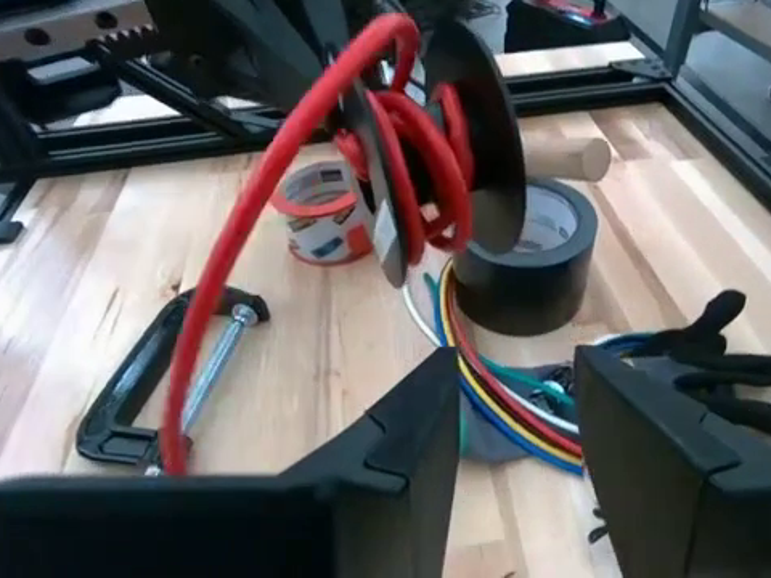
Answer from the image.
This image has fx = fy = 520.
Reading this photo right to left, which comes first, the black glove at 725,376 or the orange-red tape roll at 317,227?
The black glove.
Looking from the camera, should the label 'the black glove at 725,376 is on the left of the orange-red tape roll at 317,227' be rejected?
Yes.
